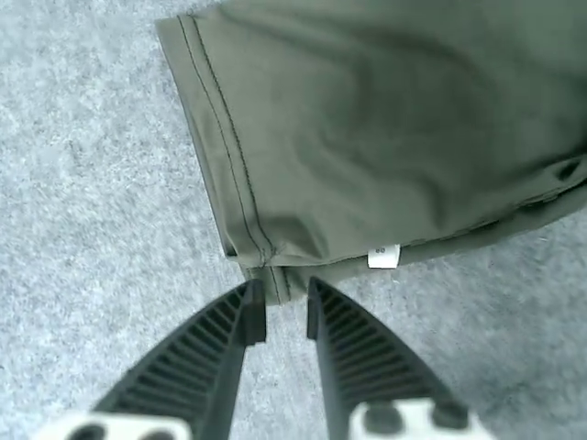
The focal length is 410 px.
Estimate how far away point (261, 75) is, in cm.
22.3
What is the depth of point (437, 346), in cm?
22.9
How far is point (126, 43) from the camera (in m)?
0.231
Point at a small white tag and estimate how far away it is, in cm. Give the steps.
Location: (384, 258)
Edge pixels: (367, 257), (399, 257)
Size in pixels = 399 - 367 = 32 px
Physical size ≈ 1.7 cm
Depth = focal length · physical size / size in pixels = 410 · 1.7 / 32 = 21.8 cm
